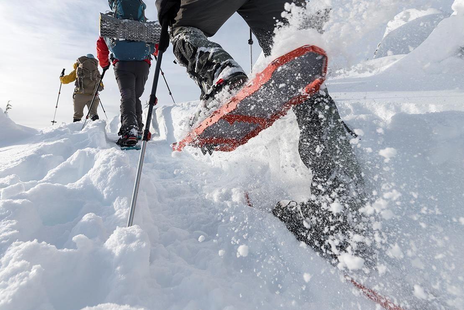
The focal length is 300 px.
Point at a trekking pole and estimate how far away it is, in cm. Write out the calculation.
Pixel: (147, 124)
Edges: (128, 226), (166, 24)
Size in the image = √((166 - 128)² + (226 - 24)²) = 206 px
Actual size ≈ 90.2 cm
Distance from the camera = focal length · actual size / size in the image = 300 · 90.2 / 206 = 131.4 cm
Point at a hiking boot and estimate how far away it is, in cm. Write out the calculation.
Pixel: (219, 95)
Edges: (190, 121), (243, 72)
Size in the image = √((243 - 190)² + (121 - 72)²) = 72 px
Actual size ≈ 25.7 cm
Distance from the camera = focal length · actual size / size in the image = 300 · 25.7 / 72 = 107.1 cm
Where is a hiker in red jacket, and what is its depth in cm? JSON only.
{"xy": [127, 64], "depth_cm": 254.4}
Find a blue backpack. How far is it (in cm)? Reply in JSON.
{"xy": [130, 11], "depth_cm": 253.5}
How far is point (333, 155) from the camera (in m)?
0.975
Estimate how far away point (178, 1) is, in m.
1.222
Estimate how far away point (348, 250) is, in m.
0.859
